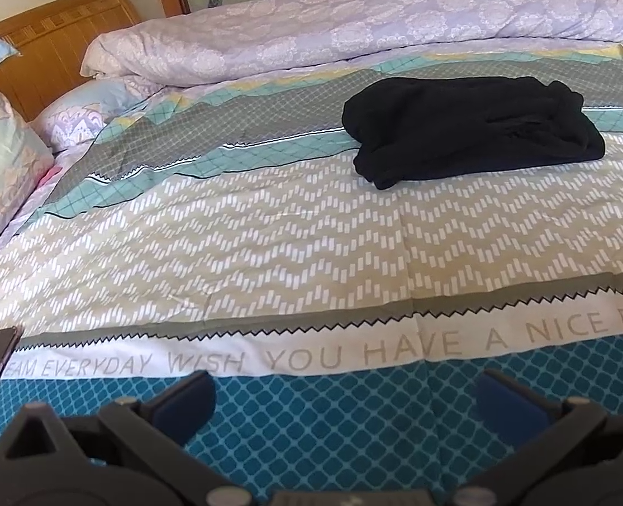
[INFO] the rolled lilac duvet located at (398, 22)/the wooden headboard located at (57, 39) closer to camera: rolled lilac duvet
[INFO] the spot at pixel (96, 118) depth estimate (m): 0.850
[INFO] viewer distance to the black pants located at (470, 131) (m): 0.385
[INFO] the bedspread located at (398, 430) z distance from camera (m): 0.213
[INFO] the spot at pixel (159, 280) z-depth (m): 0.386
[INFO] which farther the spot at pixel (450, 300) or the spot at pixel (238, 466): spot at pixel (450, 300)
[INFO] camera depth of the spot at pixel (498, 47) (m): 0.781
